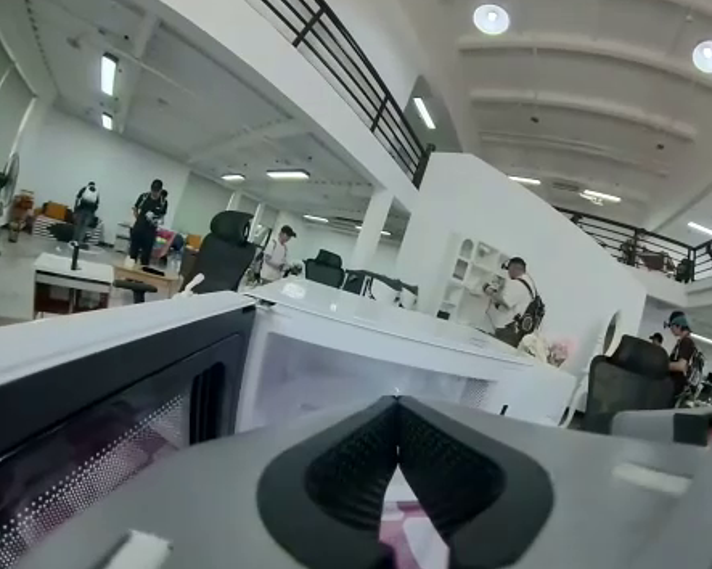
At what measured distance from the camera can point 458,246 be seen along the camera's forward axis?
302.3cm

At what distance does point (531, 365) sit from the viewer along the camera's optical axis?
255 millimetres

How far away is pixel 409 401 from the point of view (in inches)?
3.76

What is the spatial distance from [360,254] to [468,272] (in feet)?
4.746

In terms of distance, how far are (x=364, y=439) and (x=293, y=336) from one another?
15.7cm

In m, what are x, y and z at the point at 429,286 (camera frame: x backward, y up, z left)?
(-3.160, -0.033, -0.987)

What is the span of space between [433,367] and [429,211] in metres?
3.557

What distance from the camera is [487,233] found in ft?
9.436

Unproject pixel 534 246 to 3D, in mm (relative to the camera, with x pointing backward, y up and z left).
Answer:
(-2584, 497, -2267)

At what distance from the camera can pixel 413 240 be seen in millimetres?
3490

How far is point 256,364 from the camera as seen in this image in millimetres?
222

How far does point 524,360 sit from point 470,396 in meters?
0.099

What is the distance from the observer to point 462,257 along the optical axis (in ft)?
9.758

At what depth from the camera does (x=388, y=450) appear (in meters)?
0.093

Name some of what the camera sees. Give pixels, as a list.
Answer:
- microwave (372, 356)

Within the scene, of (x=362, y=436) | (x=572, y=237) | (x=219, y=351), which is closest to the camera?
(x=362, y=436)

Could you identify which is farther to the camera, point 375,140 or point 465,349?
point 375,140

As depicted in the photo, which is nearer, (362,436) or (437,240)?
(362,436)
